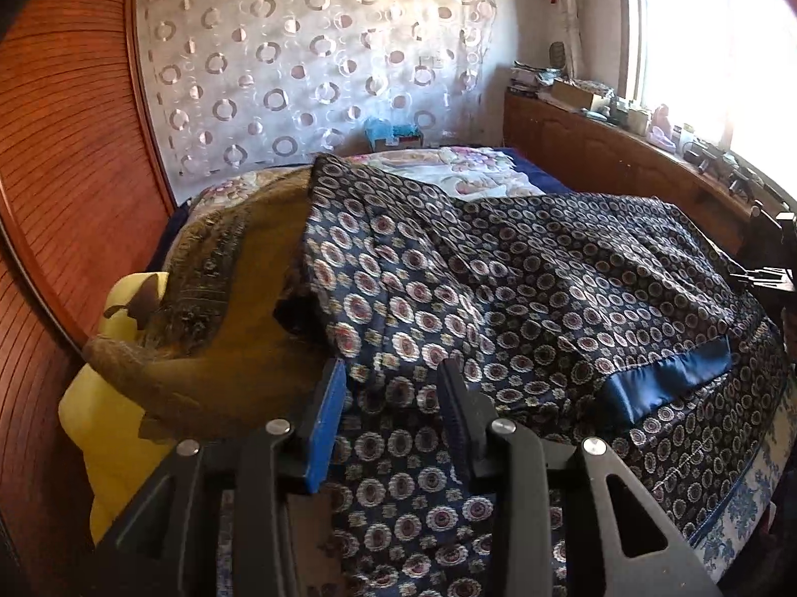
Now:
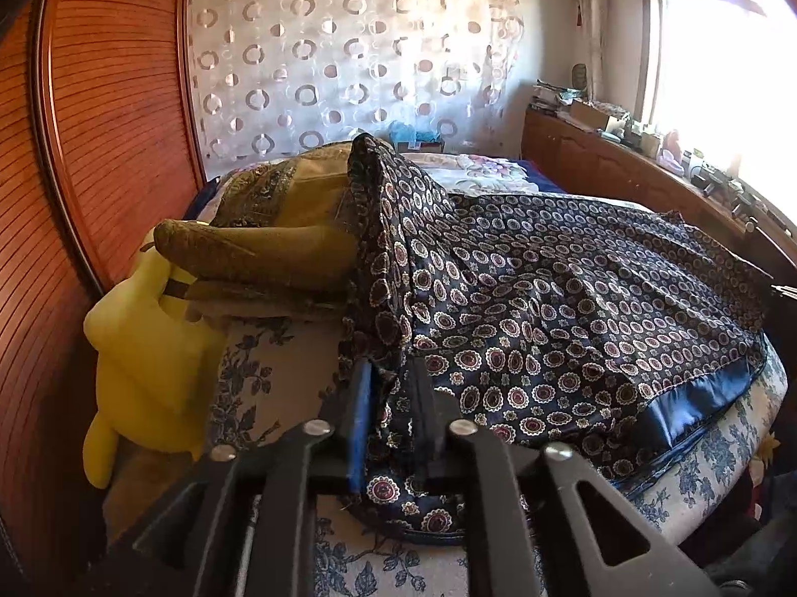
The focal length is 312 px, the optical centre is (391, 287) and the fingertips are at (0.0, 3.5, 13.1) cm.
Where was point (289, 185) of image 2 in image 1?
[240, 252]
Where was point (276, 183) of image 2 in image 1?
[223, 251]
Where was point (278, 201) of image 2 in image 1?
[229, 277]
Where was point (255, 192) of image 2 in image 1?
[199, 267]
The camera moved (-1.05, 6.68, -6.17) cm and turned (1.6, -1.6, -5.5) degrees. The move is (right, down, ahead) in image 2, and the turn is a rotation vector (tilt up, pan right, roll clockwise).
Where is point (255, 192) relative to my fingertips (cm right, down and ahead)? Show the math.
Same point in image 1: (199, 267)
Lens distortion: too large to triangulate
Estimated depth ≈ 28.6 cm
Right of the camera ≈ -13.8 cm
Down from the camera ≈ -9.7 cm
From the fingertips = (right, down, depth) − fingertips = (-13.8, -9.7, 28.6) − (0.0, 3.5, 13.1) = (-13.8, -13.2, 15.5) cm
If I closed now, would that point be between the fingertips? no
